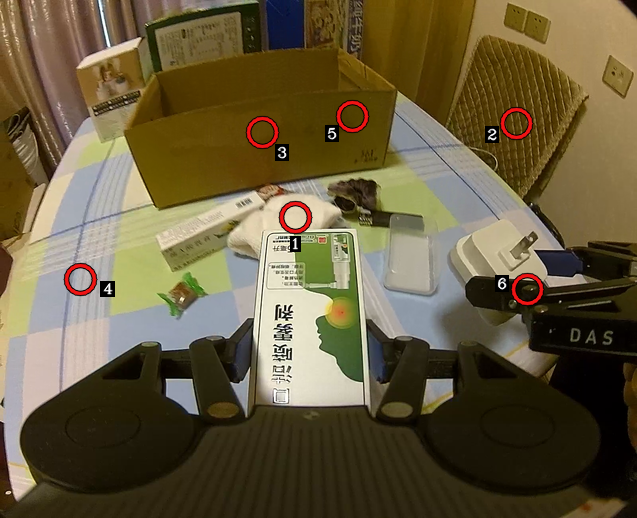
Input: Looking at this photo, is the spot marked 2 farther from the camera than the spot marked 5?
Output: Yes
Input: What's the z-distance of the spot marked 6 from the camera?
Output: Approx. 12.0 centimeters
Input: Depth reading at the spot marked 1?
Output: Approx. 29.6 centimeters
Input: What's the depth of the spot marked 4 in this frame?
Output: Approx. 29.9 centimeters
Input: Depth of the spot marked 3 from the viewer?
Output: Approx. 33.0 centimeters
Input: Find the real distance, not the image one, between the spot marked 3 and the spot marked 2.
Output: Approx. 81.5 centimeters
